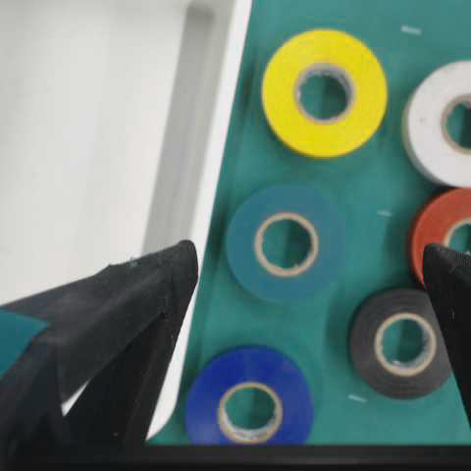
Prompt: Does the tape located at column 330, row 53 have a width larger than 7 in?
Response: Nope.

